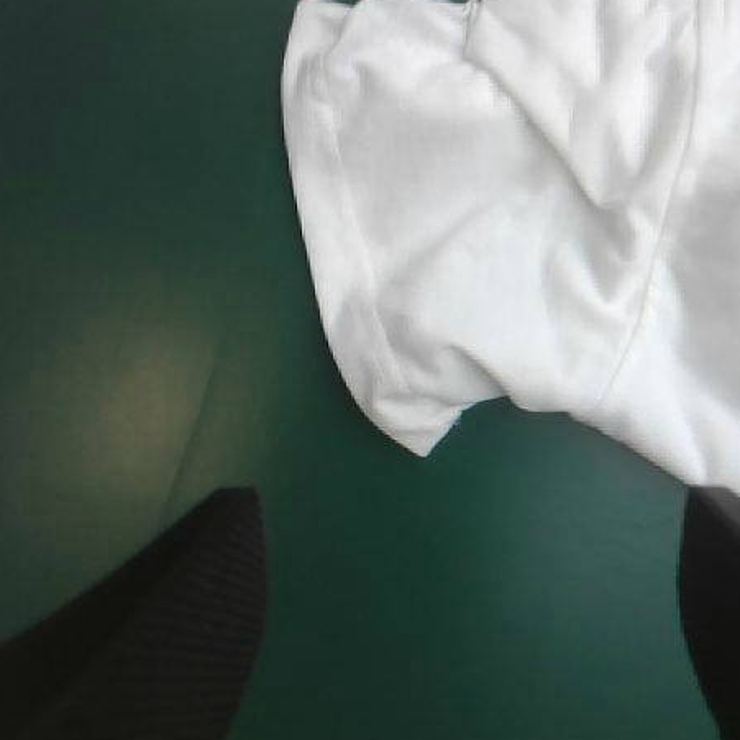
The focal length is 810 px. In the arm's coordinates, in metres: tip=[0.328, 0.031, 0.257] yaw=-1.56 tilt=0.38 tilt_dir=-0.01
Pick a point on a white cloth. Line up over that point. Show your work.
White cloth: pixel (685, 214)
Where the gripper would land: (470, 426)
Error right in the image ≈ 0.081 m
Error up in the image ≈ 0.075 m
Image right, in the arm's axes = (cos(yaw), sin(yaw)) = (cos(-1.56), sin(-1.56)) = (0.011, -1.000)
Image up, in the arm's axes = (-sin(yaw), cos(yaw)) = (1.000, 0.011)
Move = error right × image right + error up × image up = 0.081 × (0.011, -1.000) + 0.075 × (1.000, 0.011) = (0.076, -0.080) m
Target = tip + move = (0.328, 0.031) + (0.076, -0.080) = (0.404, -0.049) m
Length of the move = √(0.076² + (-0.080)²) = 0.110 m
Already lined up (within 0.02 m)? 0.110 ≥ 0.02, so no
